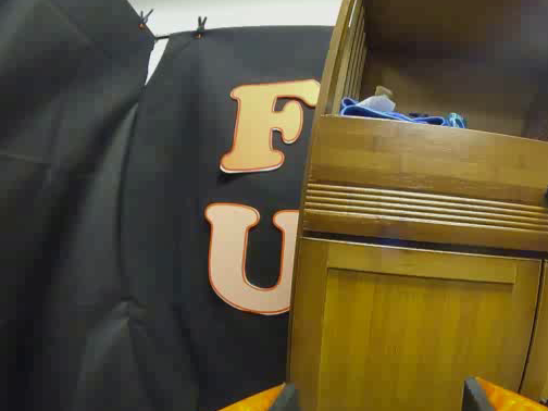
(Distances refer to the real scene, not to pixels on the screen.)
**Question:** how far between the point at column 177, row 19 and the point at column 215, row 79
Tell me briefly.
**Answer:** Around 44.4 cm.

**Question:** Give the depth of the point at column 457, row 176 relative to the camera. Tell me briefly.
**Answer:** Close to 34.3 cm.

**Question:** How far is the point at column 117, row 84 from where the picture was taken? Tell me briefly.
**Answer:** Maybe 95.1 cm.

